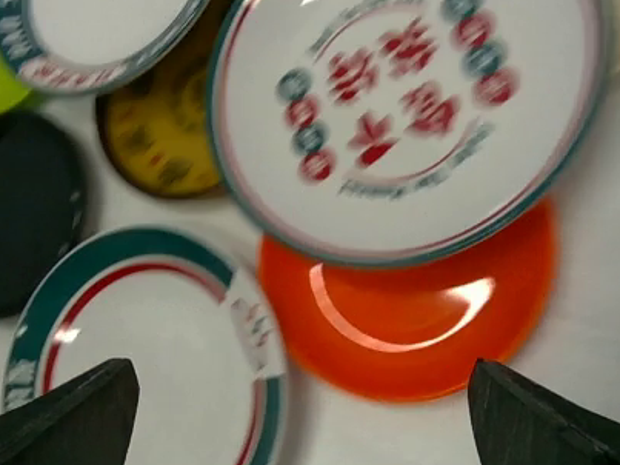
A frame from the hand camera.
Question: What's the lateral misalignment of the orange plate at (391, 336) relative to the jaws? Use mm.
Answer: Should be 46 mm right.

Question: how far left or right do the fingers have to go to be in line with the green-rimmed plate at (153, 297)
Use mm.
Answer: Maybe 91 mm left.

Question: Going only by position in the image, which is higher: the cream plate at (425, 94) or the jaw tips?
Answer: The cream plate at (425, 94) is higher in the image.

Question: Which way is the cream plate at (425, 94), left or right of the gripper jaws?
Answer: Right, as far as I can tell.

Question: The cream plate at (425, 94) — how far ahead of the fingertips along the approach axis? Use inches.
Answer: Approx. 7.4 in.

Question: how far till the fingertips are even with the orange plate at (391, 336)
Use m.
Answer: Estimated 0.102 m.

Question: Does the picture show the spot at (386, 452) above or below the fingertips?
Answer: The spot at (386, 452) appears below the fingertips in the picture.

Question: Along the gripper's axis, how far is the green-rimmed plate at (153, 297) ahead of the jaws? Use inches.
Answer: Approximately 6.2 in.

